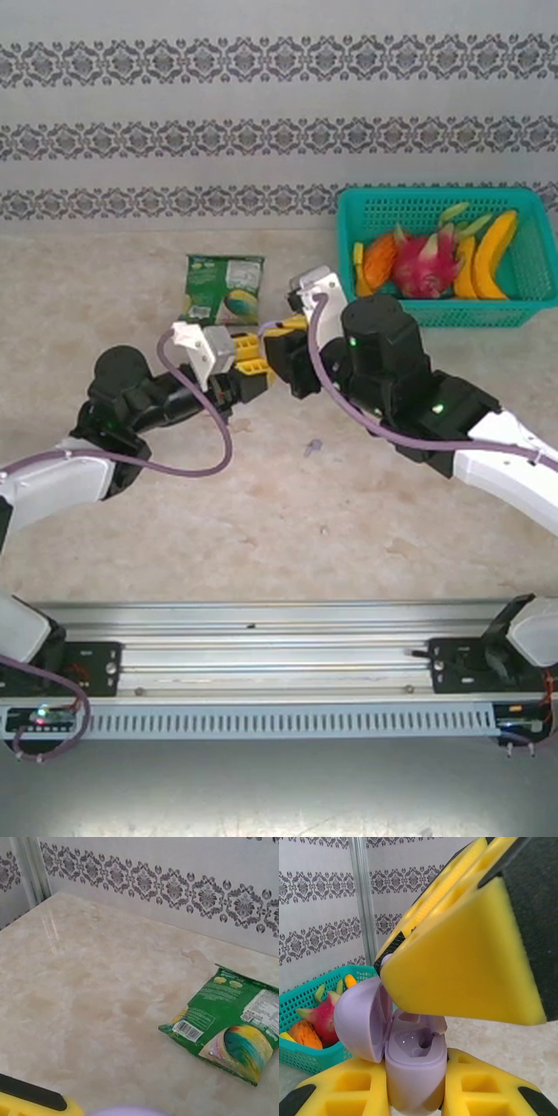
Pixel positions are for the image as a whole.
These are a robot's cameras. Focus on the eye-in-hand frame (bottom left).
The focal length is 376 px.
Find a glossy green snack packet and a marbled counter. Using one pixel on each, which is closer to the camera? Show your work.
Glossy green snack packet: at (238, 1023), depth: about 45.3 cm
Marbled counter: at (84, 973), depth: about 60.8 cm
Compare the depths: 45.3 < 60.8
Closer to the camera: glossy green snack packet
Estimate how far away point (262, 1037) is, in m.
0.438
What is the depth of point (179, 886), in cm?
60.5
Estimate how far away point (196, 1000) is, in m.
0.500
